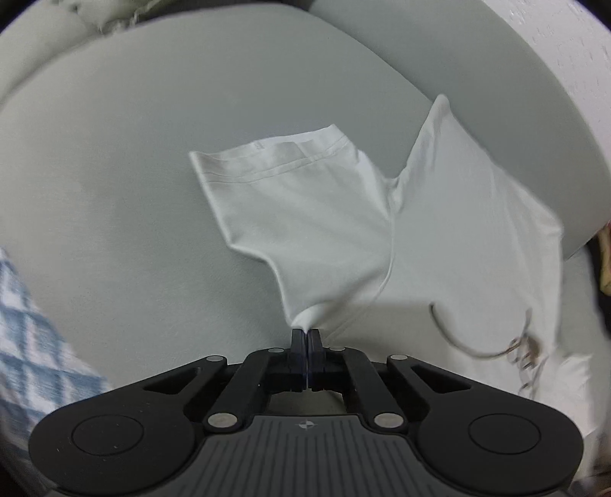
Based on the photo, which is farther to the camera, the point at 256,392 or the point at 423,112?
the point at 423,112

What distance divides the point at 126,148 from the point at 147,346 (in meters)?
0.15

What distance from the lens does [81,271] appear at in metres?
0.13

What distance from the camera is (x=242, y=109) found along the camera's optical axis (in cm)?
22.9

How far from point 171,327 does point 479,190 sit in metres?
0.42

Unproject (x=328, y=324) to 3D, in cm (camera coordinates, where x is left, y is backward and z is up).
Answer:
(-1.1, -17.6, -3.5)

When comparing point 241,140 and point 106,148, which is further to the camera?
point 241,140

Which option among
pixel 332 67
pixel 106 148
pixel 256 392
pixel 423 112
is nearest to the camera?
pixel 256 392

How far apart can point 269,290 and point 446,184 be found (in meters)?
0.27

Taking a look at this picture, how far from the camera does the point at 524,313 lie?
32.0 centimetres

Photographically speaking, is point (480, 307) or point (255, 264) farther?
point (480, 307)

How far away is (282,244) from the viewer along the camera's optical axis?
0.19 meters

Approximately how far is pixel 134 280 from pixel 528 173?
629 mm

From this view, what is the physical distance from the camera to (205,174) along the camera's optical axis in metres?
0.19

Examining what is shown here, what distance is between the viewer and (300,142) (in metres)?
0.23

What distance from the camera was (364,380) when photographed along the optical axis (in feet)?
0.26

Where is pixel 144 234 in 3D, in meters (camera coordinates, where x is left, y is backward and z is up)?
(0.106, -0.158, 0.021)

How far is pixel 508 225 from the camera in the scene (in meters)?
0.37

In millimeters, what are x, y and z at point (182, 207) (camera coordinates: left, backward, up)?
(87, -175, 41)

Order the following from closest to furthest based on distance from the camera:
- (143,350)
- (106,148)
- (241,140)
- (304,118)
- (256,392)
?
(256,392), (143,350), (106,148), (241,140), (304,118)

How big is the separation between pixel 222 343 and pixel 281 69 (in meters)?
0.30

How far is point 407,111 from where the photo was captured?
1.143 feet

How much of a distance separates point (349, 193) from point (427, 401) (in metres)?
0.19
